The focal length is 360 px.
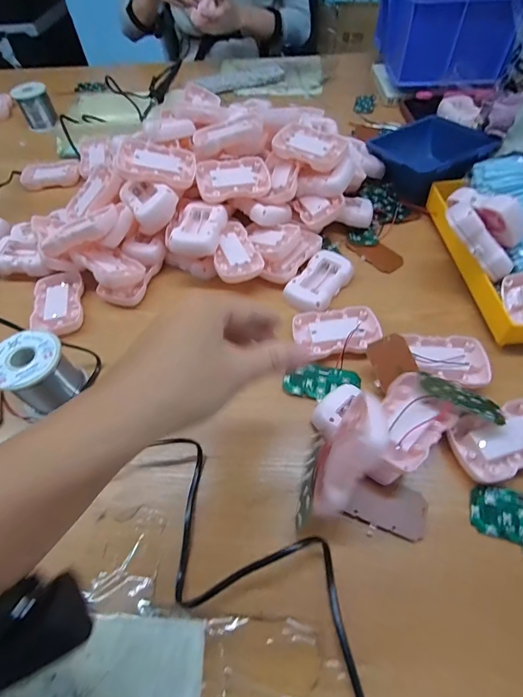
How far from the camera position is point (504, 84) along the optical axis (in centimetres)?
58.7

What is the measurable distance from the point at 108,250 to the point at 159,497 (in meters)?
0.303

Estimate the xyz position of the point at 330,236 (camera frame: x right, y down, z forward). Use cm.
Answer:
(9.1, -14.9, 48.3)

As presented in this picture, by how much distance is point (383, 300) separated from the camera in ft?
1.378

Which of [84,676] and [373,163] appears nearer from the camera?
[84,676]

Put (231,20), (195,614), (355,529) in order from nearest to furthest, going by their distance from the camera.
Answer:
1. (195,614)
2. (355,529)
3. (231,20)

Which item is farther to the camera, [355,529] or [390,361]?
[390,361]

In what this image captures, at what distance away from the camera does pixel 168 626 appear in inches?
9.93

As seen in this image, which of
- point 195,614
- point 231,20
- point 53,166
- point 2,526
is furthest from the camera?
point 231,20

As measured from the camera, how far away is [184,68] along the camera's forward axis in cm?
99.7

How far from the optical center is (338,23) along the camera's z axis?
1737 mm

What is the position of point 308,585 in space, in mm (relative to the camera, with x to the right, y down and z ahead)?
(35, 175, 269)

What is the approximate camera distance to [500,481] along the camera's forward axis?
29.2 centimetres

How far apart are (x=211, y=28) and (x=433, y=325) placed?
2.706 feet

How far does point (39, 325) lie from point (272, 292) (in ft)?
0.874

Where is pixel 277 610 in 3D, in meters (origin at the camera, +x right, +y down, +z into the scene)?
(0.011, 0.187, 0.260)

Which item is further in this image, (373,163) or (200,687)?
(373,163)

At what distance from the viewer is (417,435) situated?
29.2 cm

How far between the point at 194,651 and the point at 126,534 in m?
0.095

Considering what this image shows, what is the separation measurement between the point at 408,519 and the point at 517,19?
2.401 ft

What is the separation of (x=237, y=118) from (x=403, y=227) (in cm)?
26.5

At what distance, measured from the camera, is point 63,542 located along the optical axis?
0.288m

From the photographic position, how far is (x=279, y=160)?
1.562 feet
